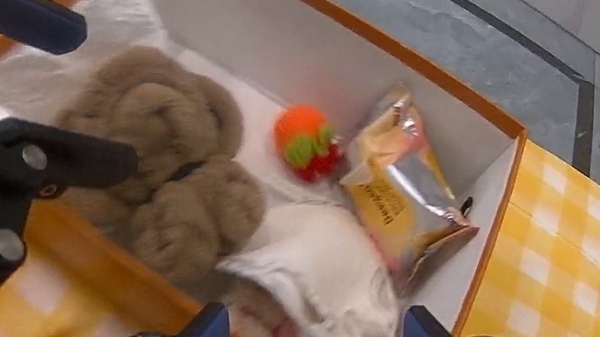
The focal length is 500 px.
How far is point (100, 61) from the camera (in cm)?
26.5
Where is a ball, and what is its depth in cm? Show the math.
Pixel: (305, 141)
Edge pixels: (289, 108), (322, 180)
Size in the image = √((322 − 289)² + (180 − 108)²) = 79 px
Actual size ≈ 5.7 cm
Depth = focal length × actual size ÷ size in the image = 500 × 5.7 ÷ 79 = 36.1 cm
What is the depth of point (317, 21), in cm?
32.2
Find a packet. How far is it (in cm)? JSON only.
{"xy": [403, 188], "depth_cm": 31.1}
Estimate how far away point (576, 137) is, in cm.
115.7
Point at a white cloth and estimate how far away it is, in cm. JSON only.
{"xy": [326, 275], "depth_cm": 26.6}
